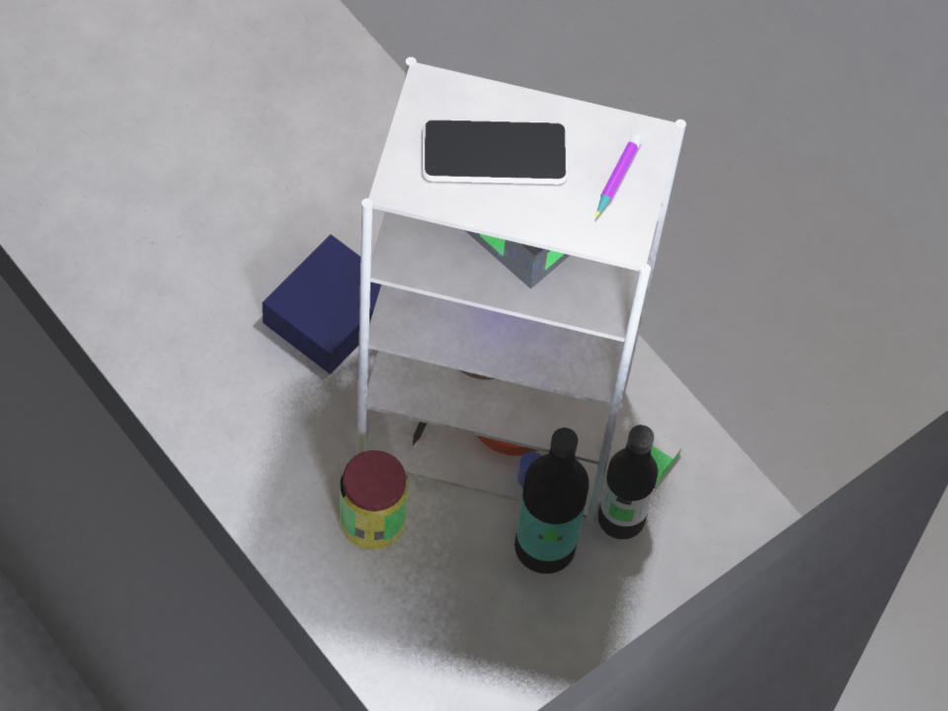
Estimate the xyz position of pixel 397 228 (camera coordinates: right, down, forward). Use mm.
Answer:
(-84, -140, 2839)

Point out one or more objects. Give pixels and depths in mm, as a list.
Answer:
- jar (373, 500): 3068 mm

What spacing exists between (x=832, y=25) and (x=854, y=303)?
56.1 cm

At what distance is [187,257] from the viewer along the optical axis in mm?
3353

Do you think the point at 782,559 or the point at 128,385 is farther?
the point at 128,385

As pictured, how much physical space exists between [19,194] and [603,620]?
0.955 meters

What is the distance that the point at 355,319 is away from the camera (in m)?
3.259

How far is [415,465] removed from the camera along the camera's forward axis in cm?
322.2

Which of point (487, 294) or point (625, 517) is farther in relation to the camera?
point (625, 517)

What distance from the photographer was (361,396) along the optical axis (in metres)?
3.053

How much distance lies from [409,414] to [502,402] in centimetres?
11.3

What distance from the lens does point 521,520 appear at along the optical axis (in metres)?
3.092

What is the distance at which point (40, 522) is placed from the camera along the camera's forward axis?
3.430m

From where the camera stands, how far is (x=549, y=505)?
3.002 metres

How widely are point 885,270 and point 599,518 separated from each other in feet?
4.269

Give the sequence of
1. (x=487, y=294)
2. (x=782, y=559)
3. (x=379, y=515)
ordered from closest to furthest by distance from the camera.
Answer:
(x=782, y=559) < (x=487, y=294) < (x=379, y=515)

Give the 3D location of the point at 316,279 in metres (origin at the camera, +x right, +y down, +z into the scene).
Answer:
(-0.200, -0.096, 3.283)

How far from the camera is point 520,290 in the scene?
281.0 cm
